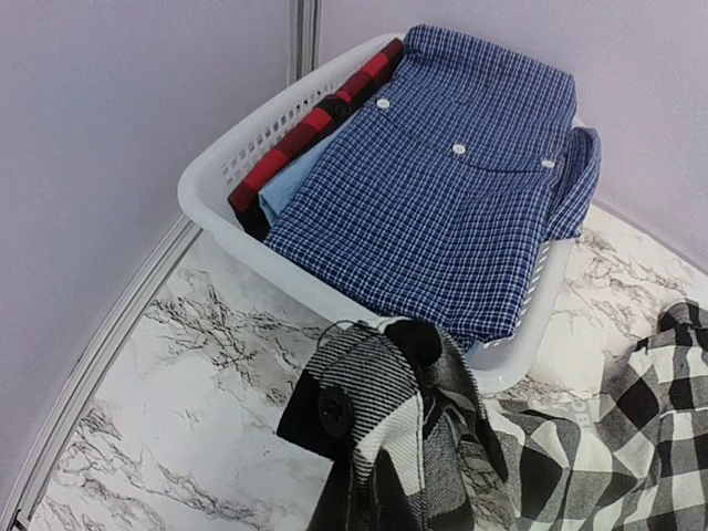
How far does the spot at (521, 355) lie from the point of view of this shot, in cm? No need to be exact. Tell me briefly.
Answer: It's about 20 cm away.
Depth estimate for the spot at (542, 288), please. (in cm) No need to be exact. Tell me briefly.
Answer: I'd estimate 23 cm.
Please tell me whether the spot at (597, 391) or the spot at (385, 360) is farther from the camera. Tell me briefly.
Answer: The spot at (597, 391) sits farther back.
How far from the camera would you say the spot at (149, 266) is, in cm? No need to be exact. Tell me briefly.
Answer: I'd estimate 32 cm.
